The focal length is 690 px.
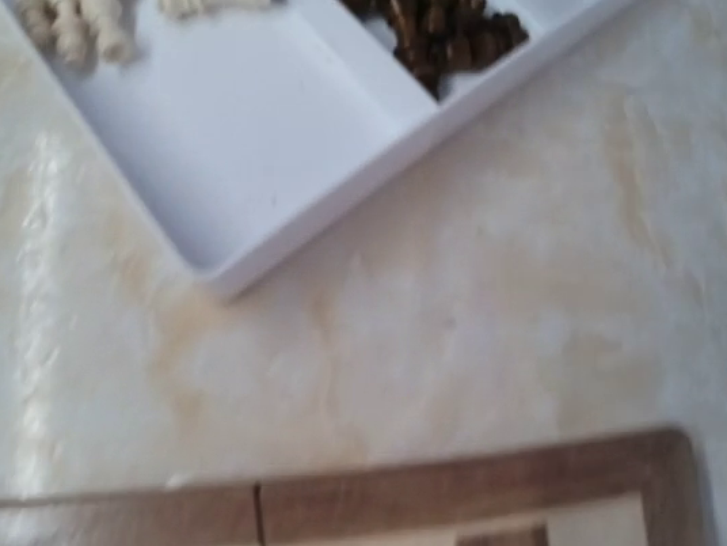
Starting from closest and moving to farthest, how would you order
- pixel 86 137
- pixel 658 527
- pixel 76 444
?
pixel 658 527
pixel 76 444
pixel 86 137

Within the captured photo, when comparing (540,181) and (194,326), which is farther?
(540,181)

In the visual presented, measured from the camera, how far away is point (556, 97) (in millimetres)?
278

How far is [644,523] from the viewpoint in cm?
20.9

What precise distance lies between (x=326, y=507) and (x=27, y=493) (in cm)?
11.1

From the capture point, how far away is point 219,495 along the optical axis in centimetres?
20.6

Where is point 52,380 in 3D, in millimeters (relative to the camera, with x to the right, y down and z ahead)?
(-114, 40, 238)

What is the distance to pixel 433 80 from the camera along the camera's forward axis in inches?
10.40

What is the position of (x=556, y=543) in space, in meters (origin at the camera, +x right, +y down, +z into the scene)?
(0.061, 0.085, 0.206)

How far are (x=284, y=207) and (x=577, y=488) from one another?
0.143m

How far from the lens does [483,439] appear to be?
0.239 metres

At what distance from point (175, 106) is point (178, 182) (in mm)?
33

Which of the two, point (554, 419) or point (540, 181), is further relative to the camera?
point (540, 181)

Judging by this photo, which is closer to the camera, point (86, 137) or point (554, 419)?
point (554, 419)

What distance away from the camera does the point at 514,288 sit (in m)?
0.255

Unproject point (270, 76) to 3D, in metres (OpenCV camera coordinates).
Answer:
(-0.037, -0.079, 0.272)

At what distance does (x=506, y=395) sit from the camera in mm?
244

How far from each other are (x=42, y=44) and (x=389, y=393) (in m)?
0.200

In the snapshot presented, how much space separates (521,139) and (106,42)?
0.173m

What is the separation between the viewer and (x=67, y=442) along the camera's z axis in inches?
9.13

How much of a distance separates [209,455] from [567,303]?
141 millimetres

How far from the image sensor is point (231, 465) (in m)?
0.233

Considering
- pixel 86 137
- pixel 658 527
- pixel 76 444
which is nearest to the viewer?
pixel 658 527
